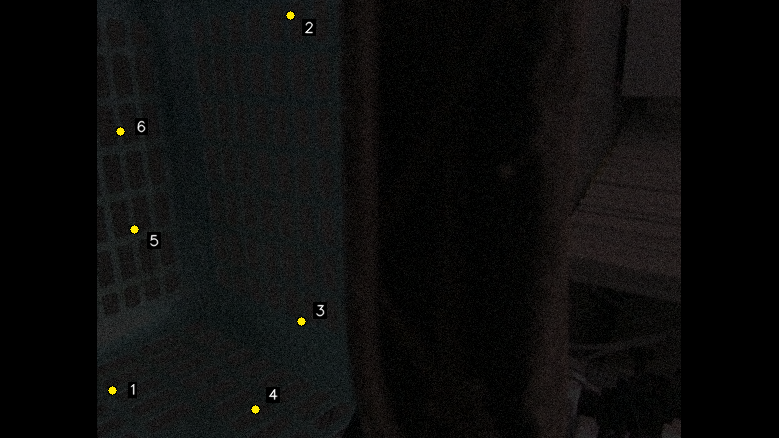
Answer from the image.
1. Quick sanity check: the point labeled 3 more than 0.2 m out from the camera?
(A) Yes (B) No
A
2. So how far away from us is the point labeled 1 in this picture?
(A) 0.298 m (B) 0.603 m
A
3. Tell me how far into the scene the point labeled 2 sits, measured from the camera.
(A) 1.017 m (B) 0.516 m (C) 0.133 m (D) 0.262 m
D
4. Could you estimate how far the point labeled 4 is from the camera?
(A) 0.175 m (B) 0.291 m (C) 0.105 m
B
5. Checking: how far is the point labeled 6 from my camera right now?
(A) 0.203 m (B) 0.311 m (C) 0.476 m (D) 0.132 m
B
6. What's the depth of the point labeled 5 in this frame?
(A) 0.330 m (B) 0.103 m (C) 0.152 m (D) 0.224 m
A
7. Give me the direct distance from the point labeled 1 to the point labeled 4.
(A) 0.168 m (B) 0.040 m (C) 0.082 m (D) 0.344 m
C
